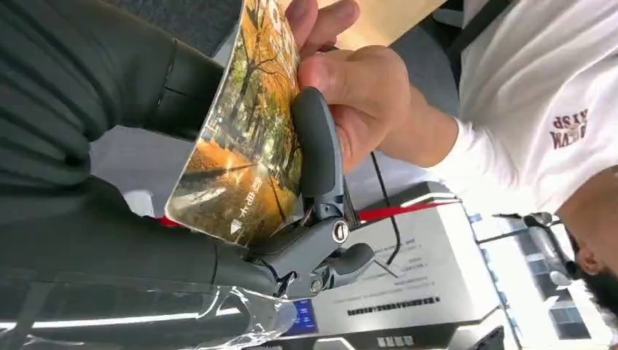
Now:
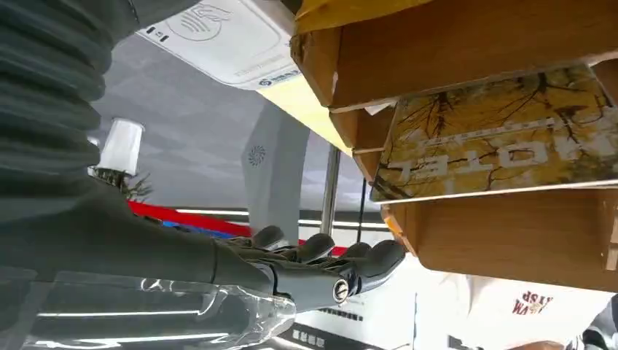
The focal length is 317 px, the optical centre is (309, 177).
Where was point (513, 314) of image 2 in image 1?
[557, 151]
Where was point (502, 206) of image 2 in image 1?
out of view
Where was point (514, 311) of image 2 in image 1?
[556, 147]
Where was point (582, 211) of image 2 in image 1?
out of view
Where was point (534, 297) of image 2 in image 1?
[566, 119]
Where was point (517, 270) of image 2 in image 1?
out of view
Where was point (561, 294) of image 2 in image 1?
[598, 105]
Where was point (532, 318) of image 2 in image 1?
[578, 146]
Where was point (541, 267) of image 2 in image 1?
out of view
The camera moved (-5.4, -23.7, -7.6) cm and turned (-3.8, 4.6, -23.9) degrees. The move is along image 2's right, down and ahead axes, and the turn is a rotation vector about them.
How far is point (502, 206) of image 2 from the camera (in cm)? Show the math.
Same point in image 1: out of view, so can't triangulate
Depth ≈ 20.3 cm
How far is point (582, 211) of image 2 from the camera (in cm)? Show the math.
Same point in image 1: out of view, so can't triangulate
Depth ≈ 17.9 cm
